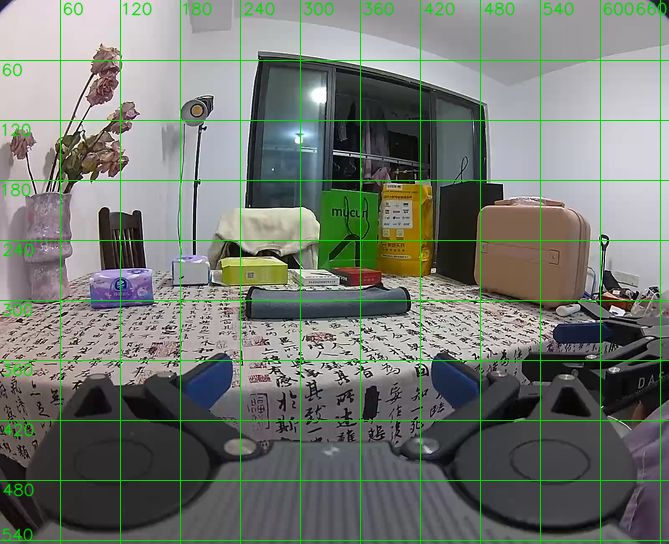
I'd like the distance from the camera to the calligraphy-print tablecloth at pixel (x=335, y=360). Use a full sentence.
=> The distance from the camera to the calligraphy-print tablecloth at pixel (x=335, y=360) is 36.3 cm.
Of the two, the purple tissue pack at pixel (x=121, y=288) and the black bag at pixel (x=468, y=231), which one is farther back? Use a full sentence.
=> Seen from the camera, of the purple tissue pack at pixel (x=121, y=288) and the black bag at pixel (x=468, y=231) the further one is the black bag.
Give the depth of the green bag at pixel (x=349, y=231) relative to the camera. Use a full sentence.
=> The range from the camera to the green bag at pixel (x=349, y=231) is 97.6 cm.
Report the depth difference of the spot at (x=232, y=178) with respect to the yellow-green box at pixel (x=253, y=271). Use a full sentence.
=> Subtracting the depth of the yellow-green box at pixel (x=253, y=271) from that of the spot at (x=232, y=178) gives 136.4 cm.
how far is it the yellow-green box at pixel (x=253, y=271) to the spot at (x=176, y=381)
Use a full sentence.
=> The yellow-green box at pixel (x=253, y=271) and the spot at (x=176, y=381) are 70.3 cm apart.
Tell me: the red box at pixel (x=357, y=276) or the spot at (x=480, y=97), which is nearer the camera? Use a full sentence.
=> When the red box at pixel (x=357, y=276) and the spot at (x=480, y=97) are compared by distance to the camera, the closer is the red box at pixel (x=357, y=276).
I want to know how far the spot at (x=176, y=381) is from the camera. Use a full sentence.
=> From the viewpoint of this photo, the spot at (x=176, y=381) is 9.5 cm away.
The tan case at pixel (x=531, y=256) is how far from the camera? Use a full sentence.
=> The range from the camera to the tan case at pixel (x=531, y=256) is 63.3 cm.
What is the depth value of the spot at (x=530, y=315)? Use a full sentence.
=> Along the camera's viewing axis, the spot at (x=530, y=315) is 56.0 cm out.
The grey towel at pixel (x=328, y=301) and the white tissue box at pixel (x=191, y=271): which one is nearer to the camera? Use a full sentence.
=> Weighing the grey towel at pixel (x=328, y=301) against the white tissue box at pixel (x=191, y=271) for camera distance, the nearer is the grey towel.
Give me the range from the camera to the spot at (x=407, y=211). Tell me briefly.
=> The spot at (x=407, y=211) sits 99.9 cm from the camera.
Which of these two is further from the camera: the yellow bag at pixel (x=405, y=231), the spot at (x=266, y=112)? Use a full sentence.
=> Measured from the camera, the farther of the yellow bag at pixel (x=405, y=231) and the spot at (x=266, y=112) is the spot at (x=266, y=112).
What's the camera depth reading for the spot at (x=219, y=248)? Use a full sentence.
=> The distance from the camera to the spot at (x=219, y=248) is 161.9 cm.
